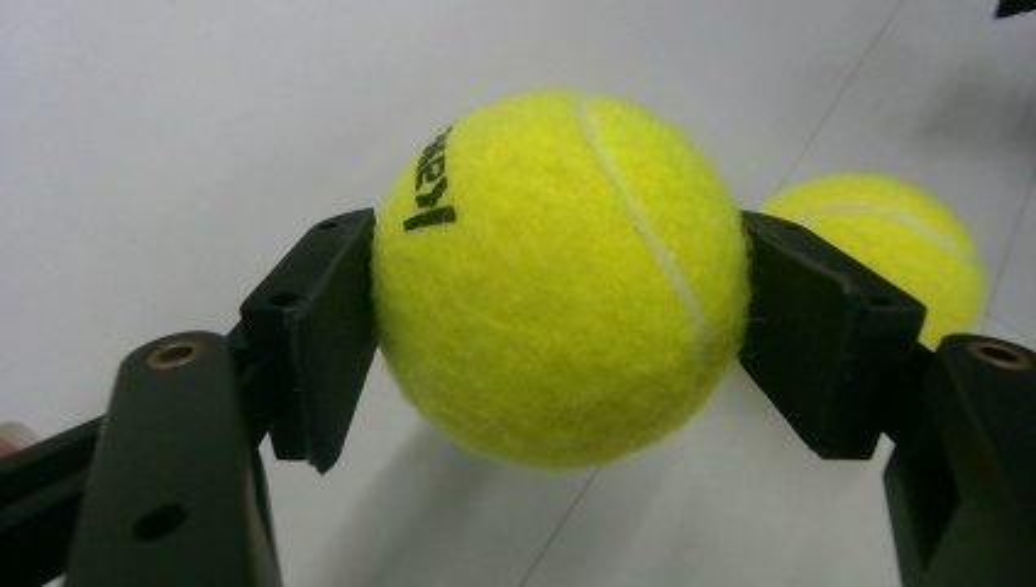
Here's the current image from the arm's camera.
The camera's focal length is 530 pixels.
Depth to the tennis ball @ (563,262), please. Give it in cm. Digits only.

7.8

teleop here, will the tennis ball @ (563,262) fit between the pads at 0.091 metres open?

Yes.

